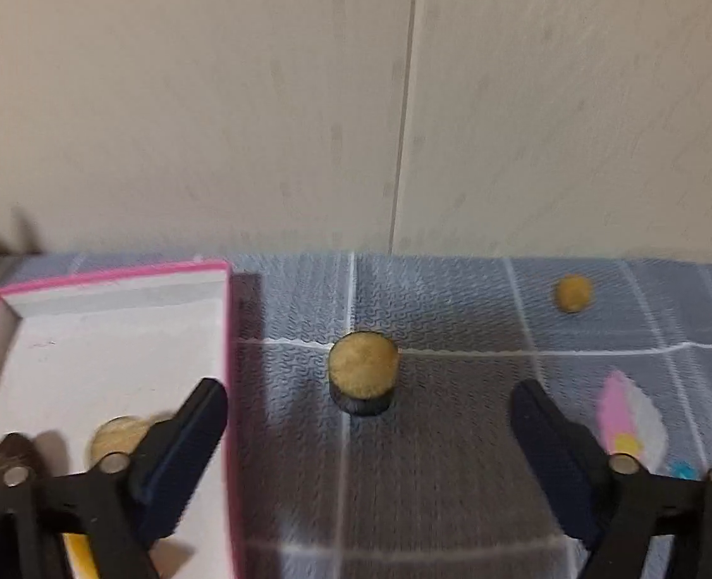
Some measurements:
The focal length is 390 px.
the spot at (609, 176) depth (from camera) (centimetres) ... 21.2
distance from camera to the spot at (369, 162) (centimetres) ... 21.8
the spot at (464, 224) distance from lens (centimetres) ... 24.7
the spot at (575, 308) camera distance (centimetres) ... 21.4
the spot at (274, 447) camera distance (centimetres) ... 16.7
estimated depth of the spot at (94, 414) (centimetres) ... 16.7
the spot at (222, 241) camera distance (centimetres) ... 26.0
point-to-point distance the spot at (94, 414)–the spot at (222, 241) (centimetres) ... 14.5
